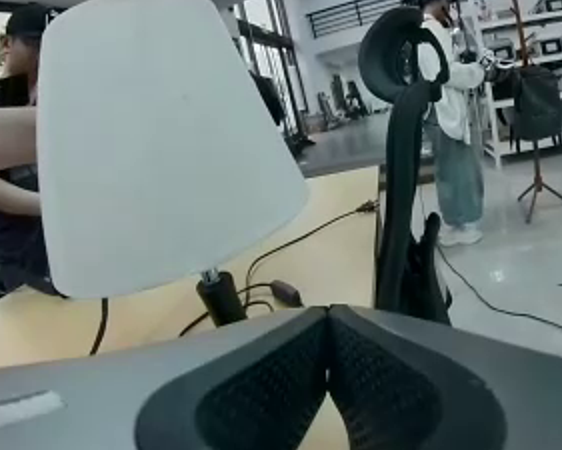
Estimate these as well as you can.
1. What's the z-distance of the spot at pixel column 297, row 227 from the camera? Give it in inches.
approx. 28 inches
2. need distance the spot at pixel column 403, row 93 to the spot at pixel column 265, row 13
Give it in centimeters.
approx. 523 centimeters
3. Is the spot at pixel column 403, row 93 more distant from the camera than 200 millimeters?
yes
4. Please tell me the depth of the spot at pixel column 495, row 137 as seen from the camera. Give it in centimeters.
approx. 233 centimeters
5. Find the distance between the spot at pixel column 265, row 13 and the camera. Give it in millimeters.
approx. 4344 millimeters
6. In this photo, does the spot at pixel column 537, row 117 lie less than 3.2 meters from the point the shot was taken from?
yes
